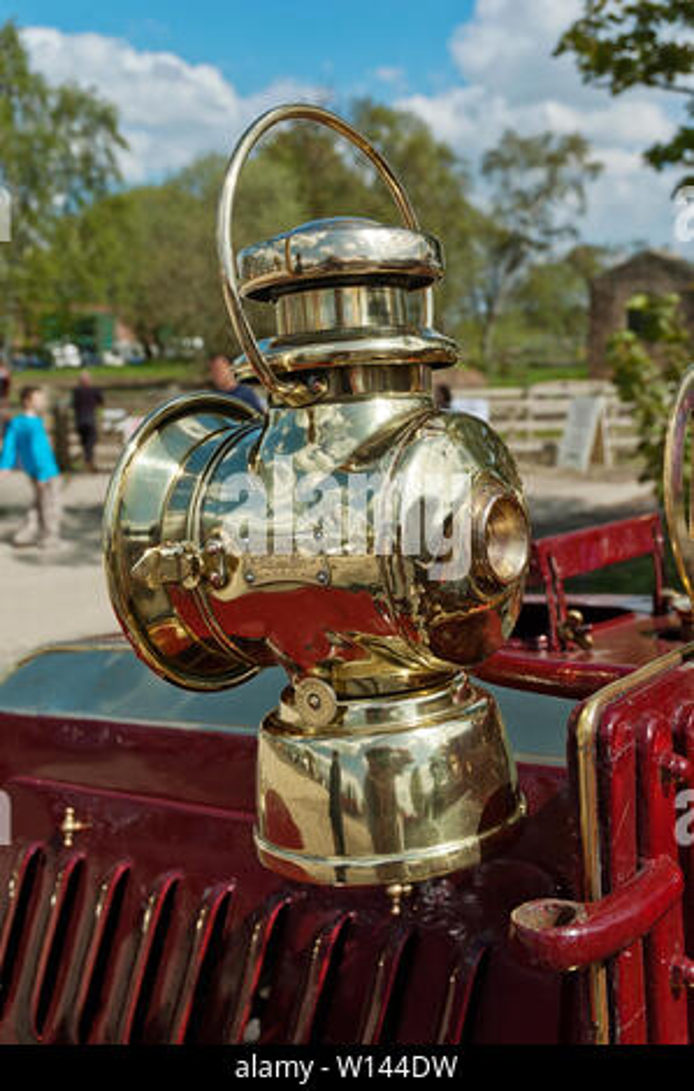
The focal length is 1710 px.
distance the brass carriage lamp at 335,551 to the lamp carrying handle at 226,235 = 125mm
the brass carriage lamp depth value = 640mm
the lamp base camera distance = 649mm
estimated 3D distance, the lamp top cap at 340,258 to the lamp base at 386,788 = 203mm
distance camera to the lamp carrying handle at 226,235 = 642mm
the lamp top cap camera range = 657mm
